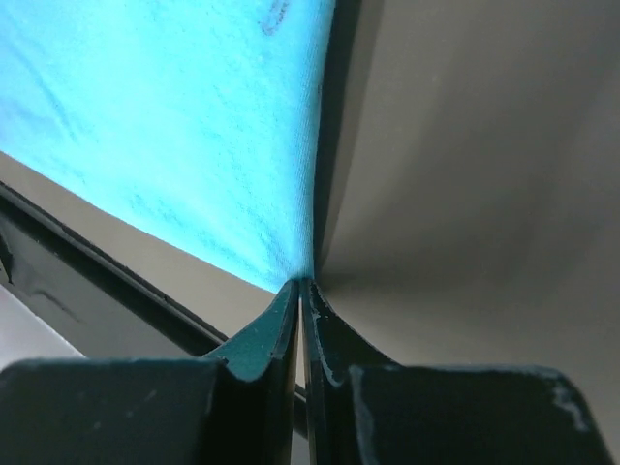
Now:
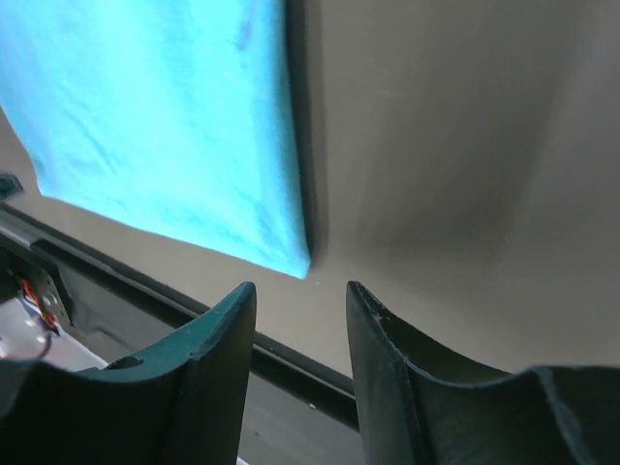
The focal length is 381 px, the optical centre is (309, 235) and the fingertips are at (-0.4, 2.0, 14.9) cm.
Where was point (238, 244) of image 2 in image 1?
[225, 257]
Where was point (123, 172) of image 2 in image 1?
[86, 142]
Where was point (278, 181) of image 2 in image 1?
[294, 203]
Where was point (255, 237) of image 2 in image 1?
[248, 254]
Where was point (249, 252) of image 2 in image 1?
[238, 267]
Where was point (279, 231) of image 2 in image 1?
[283, 254]
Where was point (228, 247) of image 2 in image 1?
[212, 257]
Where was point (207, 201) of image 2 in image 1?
[193, 203]
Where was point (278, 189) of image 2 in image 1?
[293, 211]
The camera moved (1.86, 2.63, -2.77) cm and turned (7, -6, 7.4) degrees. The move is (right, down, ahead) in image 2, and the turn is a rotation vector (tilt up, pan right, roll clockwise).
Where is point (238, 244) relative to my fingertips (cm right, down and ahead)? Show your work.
In image 1: (225, 257)
Lens distortion: small
With the camera's turn undone = (225, 257) rotated by (-7, 6, -7.4) degrees = (271, 312)
Parallax in y = 312 - 244 = 68 px
Pixels from centre = 312 - 235 = 77 px
Depth = (focal length * move down - pixels from centre * move ahead) / parallax = (381 * 2.63 - 77 * (-2.77)) / 68 = (1002.03 - (-213.29)) / 68 = 1215.32 / 68 = 17.9 cm
Right of the camera = (x - centre x) * depth / focal length = (238 - 309) * 17.9 / 381 = -3.3 cm
Down from the camera = (y - centre y) * depth / focal length = (244 - 235) * 17.9 / 381 = 0.4 cm
From the fingertips = (right, down, depth) - fingertips = (-3.3, 0.4, 17.9) - (-0.4, 2.0, 14.9) = (-2.9, -1.6, 3.0) cm
Between the fingers? no
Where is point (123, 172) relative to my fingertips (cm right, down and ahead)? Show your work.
In image 1: (86, 142)
Lens distortion: small
With the camera's turn undone = (86, 142) rotated by (-7, 6, -7.4) degrees = (133, 218)
Parallax in y = 218 - 172 = 46 px
Pixels from centre = 218 - 235 = -17 px
Depth = (focal length * move down - pixels from centre * move ahead) / parallax = (381 * 2.63 - (-17) * (-2.77)) / 46 = (1002.03 - 47.09) / 46 = 954.94 / 46 = 20.8 cm
Right of the camera = (x - centre x) * depth / focal length = (123 - 309) * 20.8 / 381 = -10.2 cm
Down from the camera = (y - centre y) * depth / focal length = (172 - 235) * 20.8 / 381 = -3.4 cm
From the fingertips = (right, down, depth) - fingertips = (-10.2, -3.4, 20.8) - (-0.4, 2.0, 14.9) = (-9.8, -5.4, 5.9) cm
Between the fingers? no
